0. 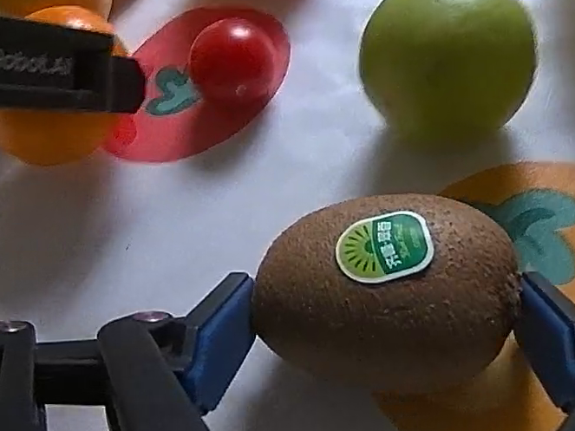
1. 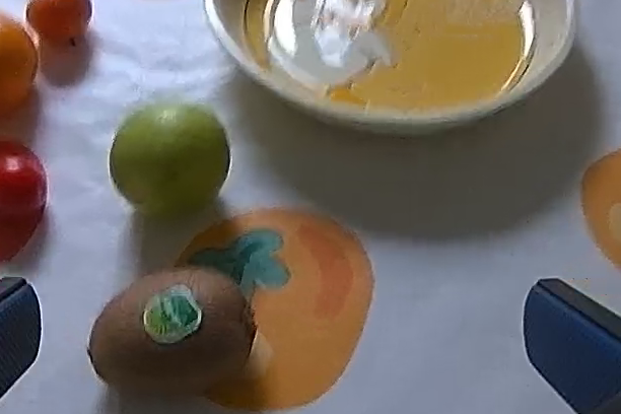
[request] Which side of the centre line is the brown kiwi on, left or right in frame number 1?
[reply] Left
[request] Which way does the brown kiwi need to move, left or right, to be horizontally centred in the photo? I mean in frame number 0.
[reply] Left
